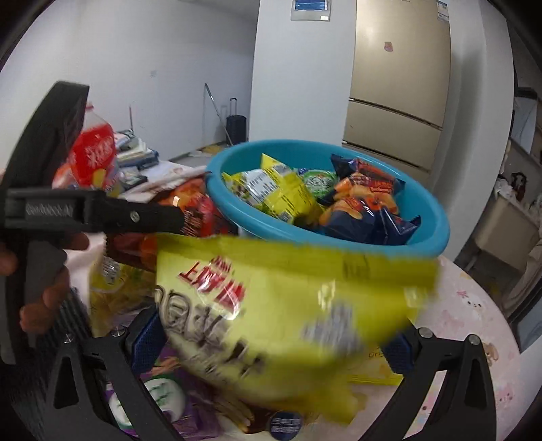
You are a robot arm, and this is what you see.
Compute the depth difference, the surface at [173, 142] minus the surface at [258, 226]. [centimeters]

Approx. 230.4 centimetres

Find the depth of the surface at [375, 211]. [centimeters]

Approx. 20.1 centimetres

Camera distance of the surface at [309, 193]? [centimeters]

Approx. 26.5 centimetres

Checking: how far is the surface at [157, 88] from my camera right now? [centimeters]

Approx. 183.6 centimetres

Compare the depth of the surface at [347, 204] and the surface at [167, 376]. Which is farther?

The surface at [347, 204]

Between the surface at [173, 142] and the surface at [309, 193], how far is it? [centimeters]

Approx. 281.4 centimetres

